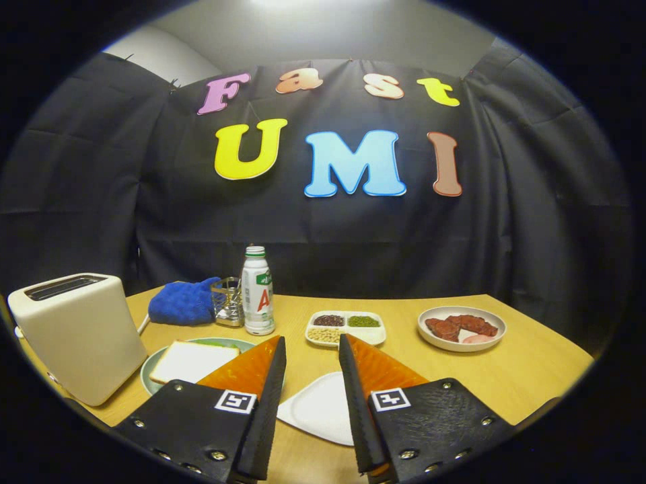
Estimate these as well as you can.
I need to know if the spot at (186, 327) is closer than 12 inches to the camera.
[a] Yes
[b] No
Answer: b
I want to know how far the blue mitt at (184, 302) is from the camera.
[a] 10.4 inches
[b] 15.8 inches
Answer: b
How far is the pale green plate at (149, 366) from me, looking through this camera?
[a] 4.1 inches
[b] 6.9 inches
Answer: b
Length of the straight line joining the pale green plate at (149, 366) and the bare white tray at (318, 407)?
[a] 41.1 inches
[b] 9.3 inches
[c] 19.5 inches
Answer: b
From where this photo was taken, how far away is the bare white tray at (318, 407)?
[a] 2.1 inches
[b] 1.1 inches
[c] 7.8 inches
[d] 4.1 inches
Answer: c
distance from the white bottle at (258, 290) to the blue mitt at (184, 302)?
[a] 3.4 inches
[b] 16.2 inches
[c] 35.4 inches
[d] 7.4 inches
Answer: d
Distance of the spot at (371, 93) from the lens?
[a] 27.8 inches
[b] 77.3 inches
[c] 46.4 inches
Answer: a
